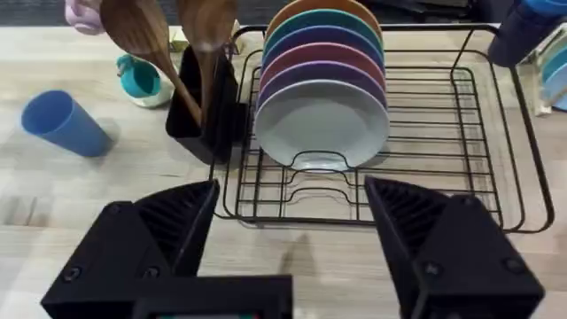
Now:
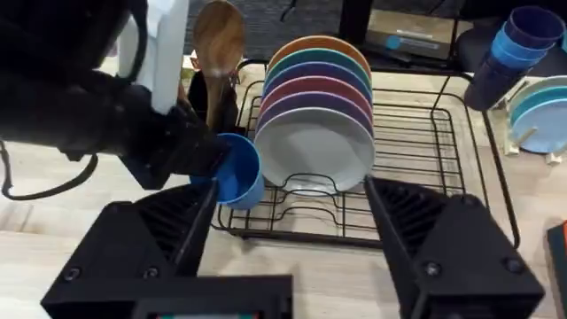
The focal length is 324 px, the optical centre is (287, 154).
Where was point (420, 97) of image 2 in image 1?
[438, 55]
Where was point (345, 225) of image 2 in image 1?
[358, 203]
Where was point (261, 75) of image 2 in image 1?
[261, 43]
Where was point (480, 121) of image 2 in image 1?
[507, 79]
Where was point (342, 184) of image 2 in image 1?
[354, 160]
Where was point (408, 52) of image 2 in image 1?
[422, 2]
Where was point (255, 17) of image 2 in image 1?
out of view
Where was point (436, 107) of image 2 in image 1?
[456, 66]
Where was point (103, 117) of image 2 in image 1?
moved
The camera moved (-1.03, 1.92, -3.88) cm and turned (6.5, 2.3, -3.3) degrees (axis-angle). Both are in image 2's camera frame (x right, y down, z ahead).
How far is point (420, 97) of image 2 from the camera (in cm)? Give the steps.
Match in image 1: (438, 55)
Lens distortion: small
Without the rotation = (438, 55) rotated by (-6.5, -2.3, 3.3) degrees = (423, 103)
Parallax in y = 103 - 97 = 6 px, too small to triangulate
Depth ≈ 63.7 cm
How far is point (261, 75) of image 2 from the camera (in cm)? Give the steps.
Match in image 1: (261, 43)
Lens distortion: small
Without the rotation = (261, 43) rotated by (-6.5, -2.3, 3.3) degrees = (254, 81)
Parallax in x = 254 - 261 = -7 px, too small to triangulate
Depth ≈ 67.0 cm
